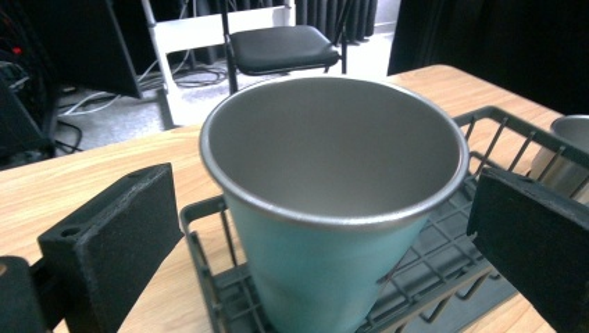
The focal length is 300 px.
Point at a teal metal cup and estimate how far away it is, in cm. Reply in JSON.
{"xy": [334, 208], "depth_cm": 16.1}
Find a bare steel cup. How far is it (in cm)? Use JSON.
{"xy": [578, 129], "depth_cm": 25.3}
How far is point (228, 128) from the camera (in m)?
0.112
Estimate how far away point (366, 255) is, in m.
0.083
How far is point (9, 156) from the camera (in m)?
1.200
